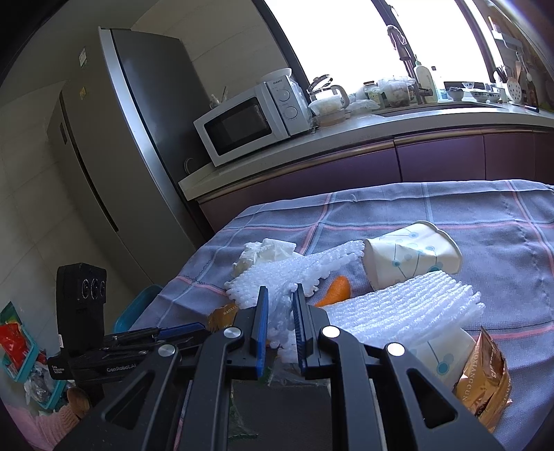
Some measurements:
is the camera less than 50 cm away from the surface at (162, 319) yes
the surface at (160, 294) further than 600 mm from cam no
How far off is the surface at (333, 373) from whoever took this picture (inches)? Looks like 2.6 in.
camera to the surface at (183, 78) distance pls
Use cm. I'd say 81.6 cm.
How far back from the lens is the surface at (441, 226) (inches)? About 8.2 in.
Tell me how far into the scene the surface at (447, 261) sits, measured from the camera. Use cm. Looks like 13.2 cm.
